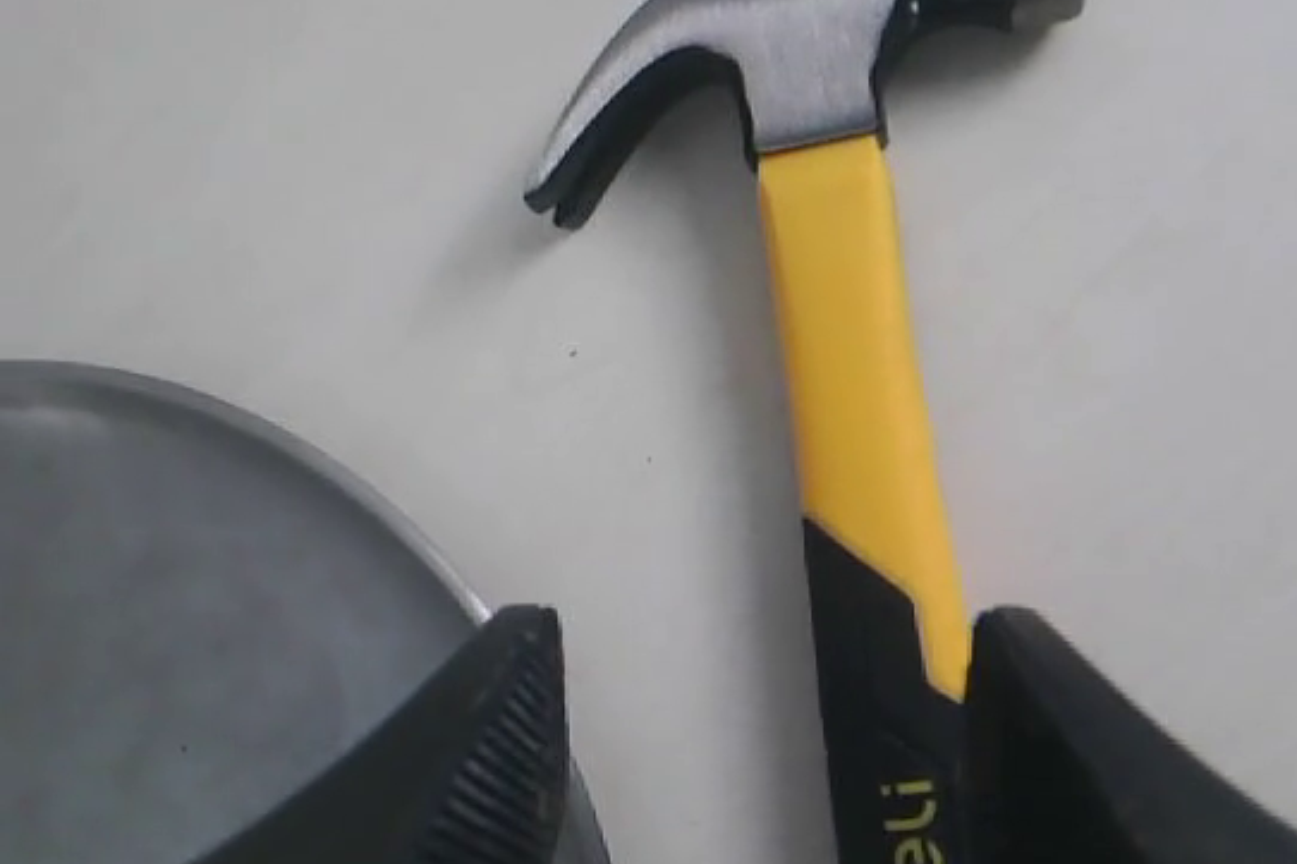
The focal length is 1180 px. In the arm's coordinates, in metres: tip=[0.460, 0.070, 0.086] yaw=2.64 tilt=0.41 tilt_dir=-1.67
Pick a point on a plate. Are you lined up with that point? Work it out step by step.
Plate: at (195, 630)
Spot straight below the gripper: (834, 555)
Offset right in the picture: about -0.136 m
Offset up in the picture: about -0.023 m
Picture right, in the arm's axes = (cos(yaw), sin(yaw)) = (cos(2.64), sin(2.64)) = (-0.877, 0.481)
Picture up, in the arm's axes = (-sin(yaw), cos(yaw)) = (-0.481, -0.877)
Move = offset right * picture right + offset up * picture up = -0.136 * (-0.877, 0.481) + (-0.023) * (-0.481, -0.877) = (0.130, -0.045) m
New position = tip + move = (0.460, 0.070) + (0.130, -0.045) = (0.590, 0.025) m
Distance to move = sqrt(0.130^2 + (-0.045)^2) = 0.138 m
Lined up (within 0.02 m)? 0.138 >= 0.02, so no
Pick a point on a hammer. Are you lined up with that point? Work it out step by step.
Hammer: at (860, 341)
Spot straight below the gripper: (834, 555)
Offset right in the picture: about 0.004 m
Offset up in the picture: about 0.039 m
Picture right, in the arm's axes = (cos(yaw), sin(yaw)) = (cos(2.64), sin(2.64)) = (-0.877, 0.481)
Picture up, in the arm's axes = (-sin(yaw), cos(yaw)) = (-0.481, -0.877)
Move = offset right * picture right + offset up * picture up = 0.004 * (-0.877, 0.481) + 0.039 * (-0.481, -0.877) = (-0.022, -0.032) m
New position = tip + move = (0.460, 0.070) + (-0.022, -0.032) = (0.438, 0.038) m
Distance to move = sqrt((-0.022)^2 + (-0.032)^2) = 0.039 m
Lined up (within 0.02 m)? 0.039 >= 0.02, so no
